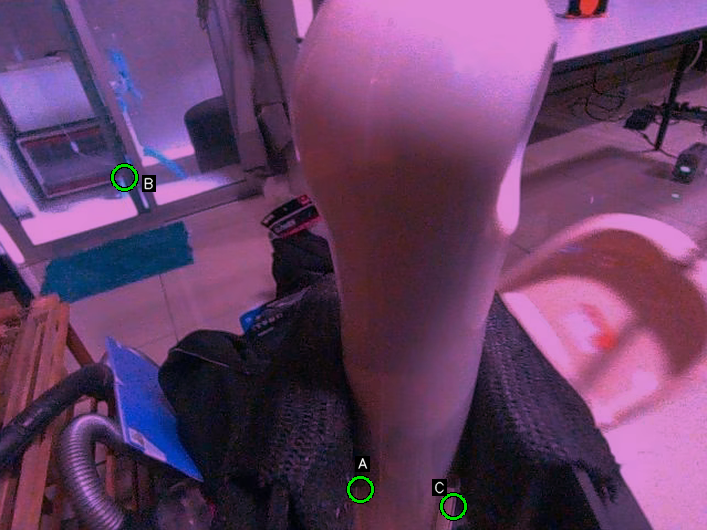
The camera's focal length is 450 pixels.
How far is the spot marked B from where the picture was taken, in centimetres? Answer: 165.0 cm.
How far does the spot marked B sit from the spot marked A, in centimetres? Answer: 182.2 cm.
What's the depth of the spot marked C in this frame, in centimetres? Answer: 8.3 cm.
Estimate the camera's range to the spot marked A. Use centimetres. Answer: 7.1 cm.
